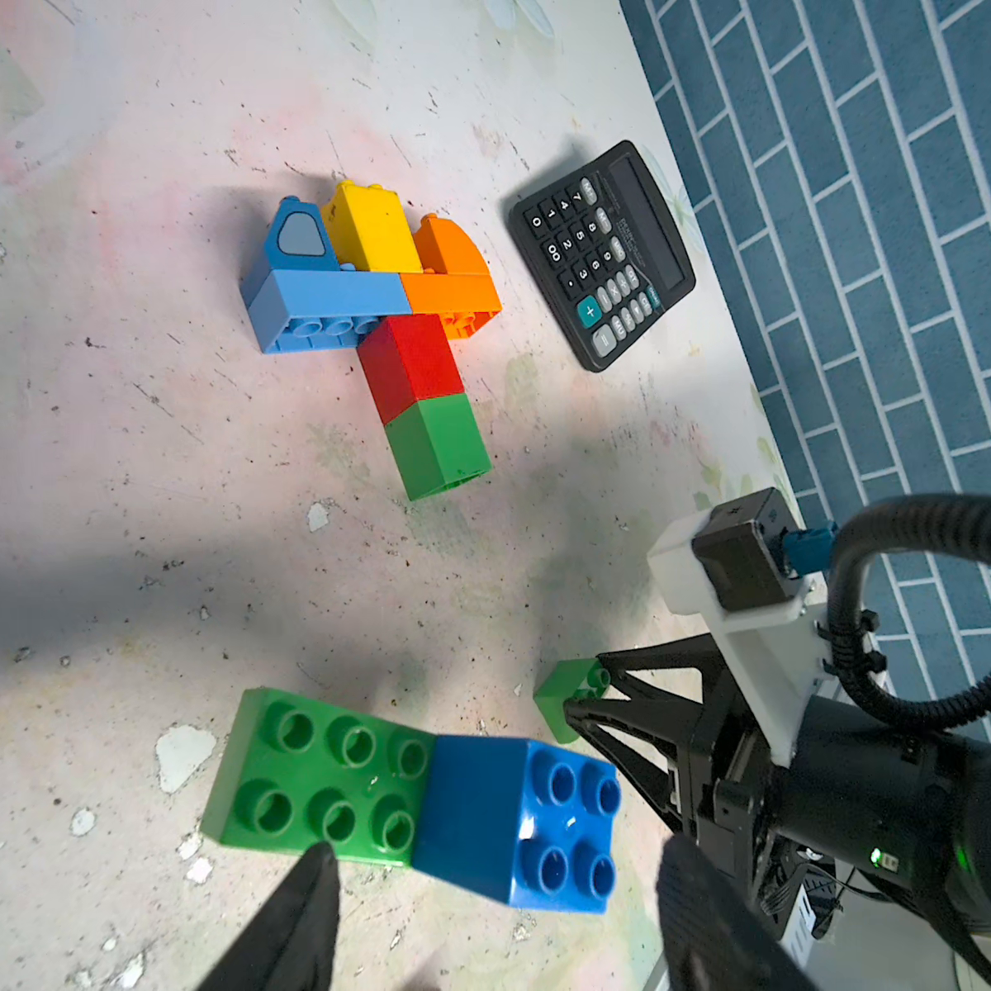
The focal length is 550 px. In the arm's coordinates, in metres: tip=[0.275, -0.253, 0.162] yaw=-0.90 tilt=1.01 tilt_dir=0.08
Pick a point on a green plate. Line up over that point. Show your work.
Green plate: at (319, 776)
Going straight down, the gripper lands at: (357, 812)
Error right in the image ~ -0.010 m
Error up in the image ~ 0.009 m
Image right, in the arm's axes = (cos(yaw), sin(yaw)) = (cos(-0.90), sin(-0.90)) = (0.622, -0.783)
Image up, in the arm's axes = (-sin(yaw), cos(yaw)) = (0.783, 0.622)
Move = error right * image right + error up * image up = -0.010 * (0.622, -0.783) + 0.009 * (0.783, 0.622) = (0.001, 0.013) m
New position = tip + move = (0.275, -0.253) + (0.001, 0.013) = (0.276, -0.240) m
Length of the move = sqrt(0.001**2 + 0.013**2) = 0.013 m
Already lined up (within 0.02 m)? 0.013 < 0.02, so yes
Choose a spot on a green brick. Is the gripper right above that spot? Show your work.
Green brick: at (435, 445)
Going straight down, the gripper lands at: (357, 812)
Error right in the image ~ 0.061 m
Error up in the image ~ 0.134 m
Image right, in the arm's axes = (cos(yaw), sin(yaw)) = (cos(-0.90), sin(-0.90)) = (0.622, -0.783)
Image up, in the arm's axes = (-sin(yaw), cos(yaw)) = (0.783, 0.622)
Move = error right * image right + error up * image up = 0.061 * (0.622, -0.783) + 0.134 * (0.783, 0.622) = (0.143, 0.036) m
New position = tip + move = (0.275, -0.253) + (0.143, 0.036) = (0.418, -0.217) m
Length of the move = sqrt(0.143**2 + 0.036**2) = 0.147 m
Lined up (within 0.02 m)? 0.147 >= 0.02, so no
